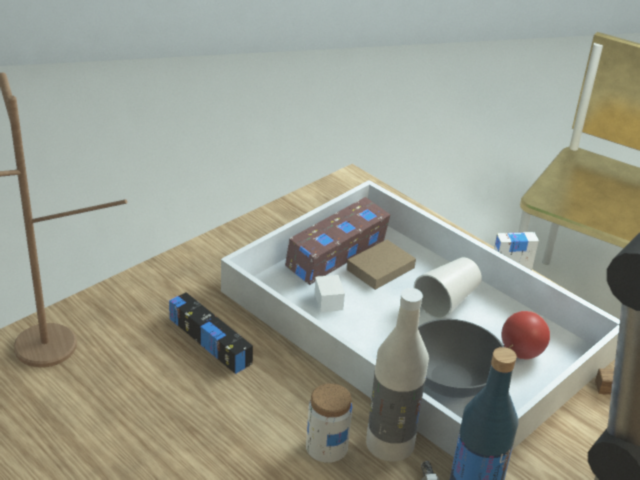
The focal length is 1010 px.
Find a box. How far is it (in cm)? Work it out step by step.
Location: (336, 240)
Endpoints: (289, 268), (384, 210)
Apparent span = √((384 − 289)² + (268 − 210)²) = 111 px
True span ≈ 22.4 cm
Depth = focal length × true span ÷ apparent span = 1010 × 22.4 ÷ 111 = 203.8 cm
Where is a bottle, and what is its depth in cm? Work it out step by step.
Location: (488, 425)
Endpoints: (464, 410), (518, 421)
Apparent span = √((518 − 464)² + (421 − 410)²) = 55 px
True span ≈ 7.3 cm
Depth = focal length × true span ÷ apparent span = 1010 × 7.3 ÷ 55 = 134.1 cm
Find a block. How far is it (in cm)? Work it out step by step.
Location: (329, 293)
Endpoints: (328, 276), (330, 310)
Apparent span = √((330 − 328)² + (310 − 276)²) = 34 px
True span ≈ 6.3 cm
Depth = focal length × true span ÷ apparent span = 1010 × 6.3 ÷ 34 = 187.1 cm
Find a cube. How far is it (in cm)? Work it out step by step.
Location: (604, 381)
Endpoints: (602, 393), (605, 369)
Apparent span = √((605 − 602)² + (393 − 369)²) = 24 px
True span ≈ 4.2 cm
Depth = focal length × true span ÷ apparent span = 1010 × 4.2 ÷ 24 = 176.8 cm
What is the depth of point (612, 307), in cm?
330.4
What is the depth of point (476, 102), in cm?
439.9
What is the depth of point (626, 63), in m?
2.981
